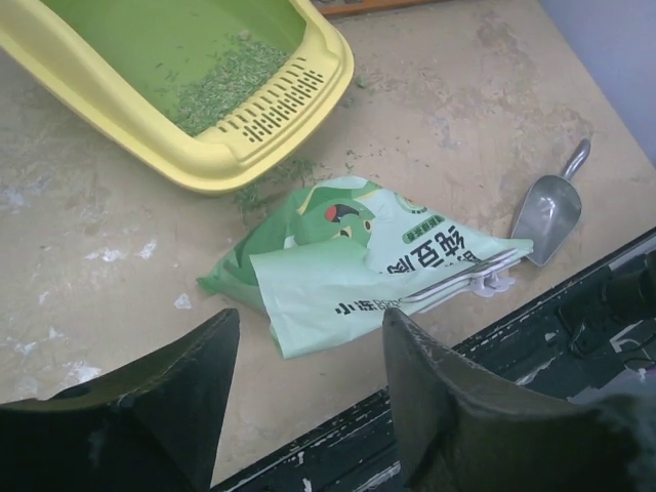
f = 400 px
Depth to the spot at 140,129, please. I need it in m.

roughly 0.367 m

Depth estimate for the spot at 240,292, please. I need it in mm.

roughly 405 mm

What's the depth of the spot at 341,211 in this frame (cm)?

roughly 38.5 cm

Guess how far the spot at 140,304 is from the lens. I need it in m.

roughly 0.416 m

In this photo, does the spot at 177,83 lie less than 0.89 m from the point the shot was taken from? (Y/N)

Y

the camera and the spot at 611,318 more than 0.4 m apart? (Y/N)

Y

